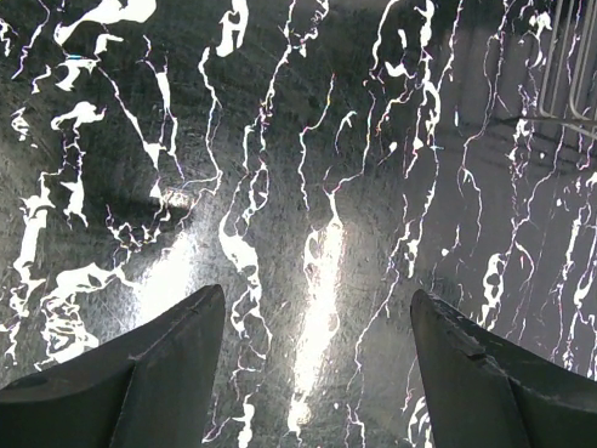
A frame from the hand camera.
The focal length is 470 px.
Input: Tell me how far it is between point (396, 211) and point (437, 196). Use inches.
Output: 1.5
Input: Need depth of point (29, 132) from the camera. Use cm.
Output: 21.5
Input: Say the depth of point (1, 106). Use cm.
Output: 20.9
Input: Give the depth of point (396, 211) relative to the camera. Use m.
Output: 0.315
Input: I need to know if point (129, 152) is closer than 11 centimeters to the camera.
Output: No.
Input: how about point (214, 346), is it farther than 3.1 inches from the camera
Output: Yes.
